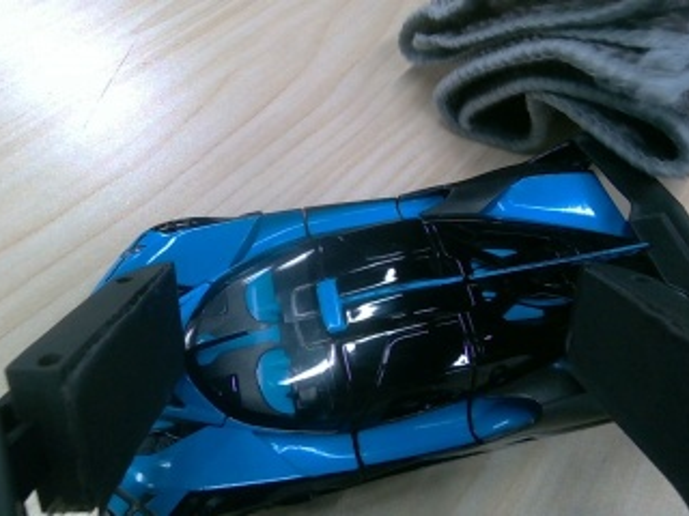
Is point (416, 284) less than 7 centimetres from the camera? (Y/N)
N.
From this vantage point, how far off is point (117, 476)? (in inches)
2.6
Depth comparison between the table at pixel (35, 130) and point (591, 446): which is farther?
table at pixel (35, 130)
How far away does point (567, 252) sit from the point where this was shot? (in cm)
11.0
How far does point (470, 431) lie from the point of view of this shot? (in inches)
3.8
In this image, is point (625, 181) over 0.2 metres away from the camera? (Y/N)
N.
